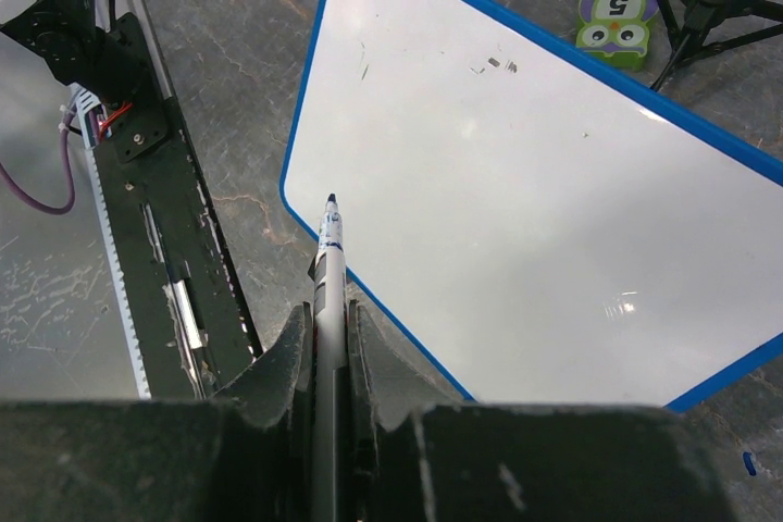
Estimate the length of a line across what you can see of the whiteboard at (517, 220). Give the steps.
Actual size ~ 28.9 cm
Edge pixels: (300, 100), (768, 359)
Apparent size = sqrt((768 - 300)**2 + (359 - 100)**2) = 535 px
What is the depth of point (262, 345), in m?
0.409
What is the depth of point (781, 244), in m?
0.177
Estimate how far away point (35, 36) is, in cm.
41.6
